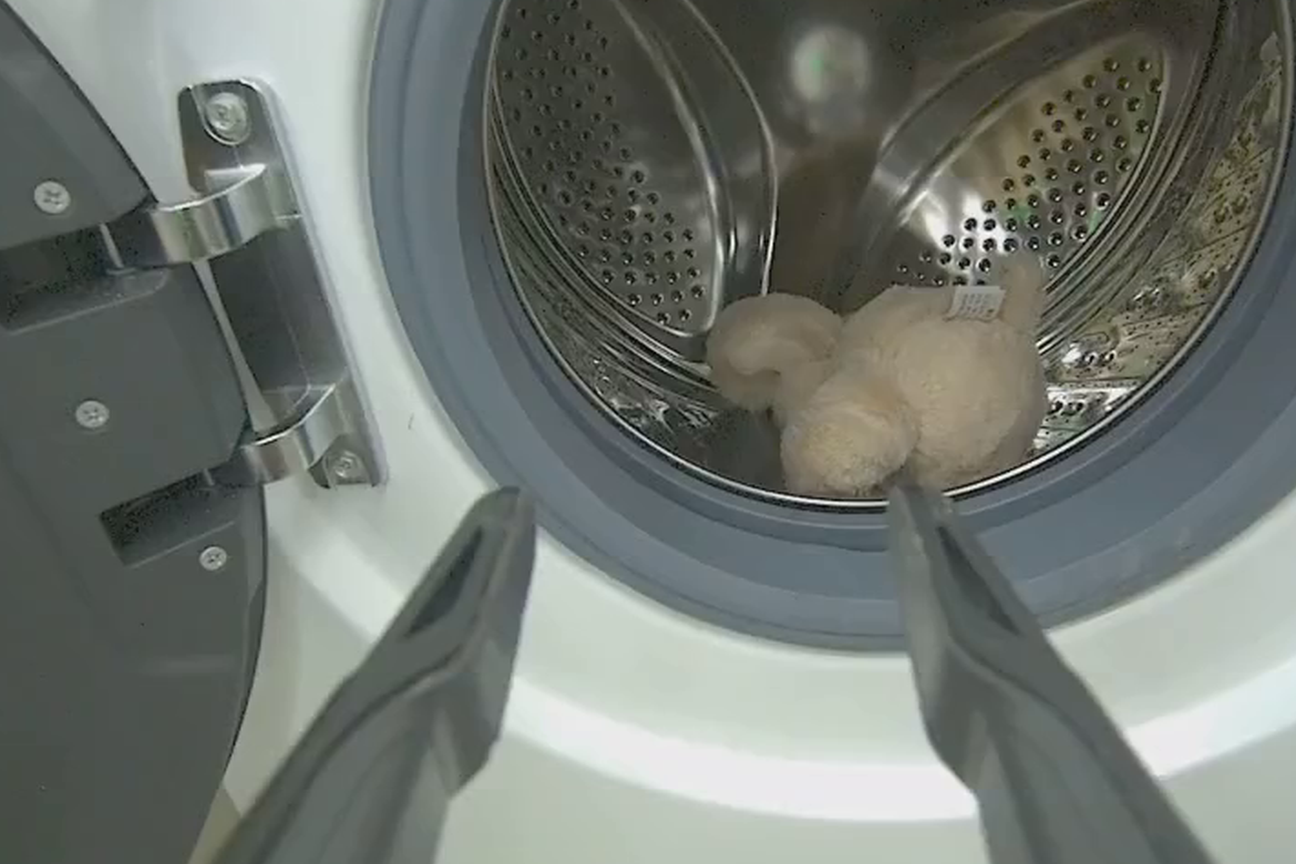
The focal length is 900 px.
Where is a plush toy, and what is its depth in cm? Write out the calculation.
Position in the image: (926, 425)
Endpoints: (743, 407), (1039, 365)
Size in pixels = √((1039 - 743)² + (407 - 365)²) = 299 px
Physical size ≈ 13.3 cm
Distance = focal length · physical size / size in pixels = 900 · 13.3 / 299 = 40.0 cm
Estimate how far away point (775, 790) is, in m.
0.394
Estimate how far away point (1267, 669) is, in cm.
36.1
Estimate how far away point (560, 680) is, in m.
0.385
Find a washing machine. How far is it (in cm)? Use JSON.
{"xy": [205, 179], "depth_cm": 27.3}
